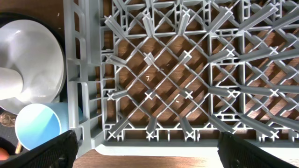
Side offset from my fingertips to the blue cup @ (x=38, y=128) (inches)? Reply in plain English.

The side-to-side move that centers the gripper on the blue cup @ (x=38, y=128) is 7.6 in to the left.

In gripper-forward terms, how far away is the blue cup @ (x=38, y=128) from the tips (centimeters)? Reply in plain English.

Only counting the approach direction, the blue cup @ (x=38, y=128) is forward of the fingertip plane by 13.4 cm.

